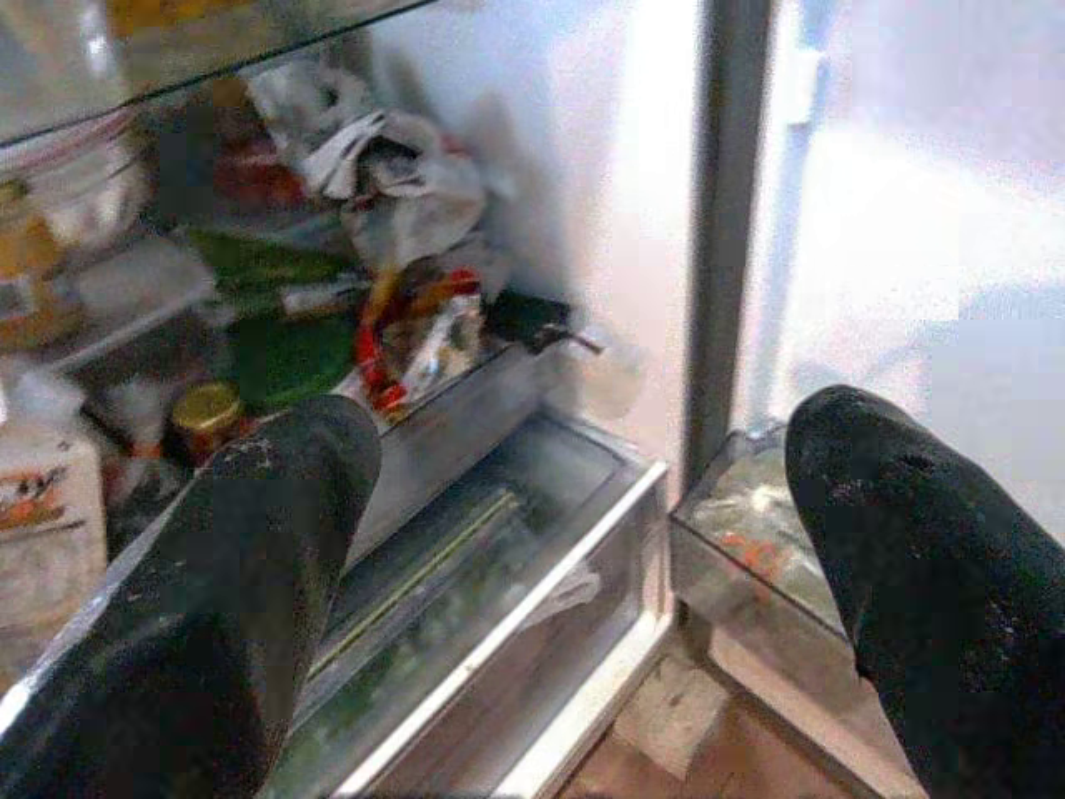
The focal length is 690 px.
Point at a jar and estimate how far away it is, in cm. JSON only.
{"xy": [208, 411], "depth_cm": 41.9}
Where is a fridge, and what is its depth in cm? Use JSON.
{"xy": [574, 500], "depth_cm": 60.2}
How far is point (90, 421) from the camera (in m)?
0.385
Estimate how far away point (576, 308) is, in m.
0.548
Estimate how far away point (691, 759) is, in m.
0.764
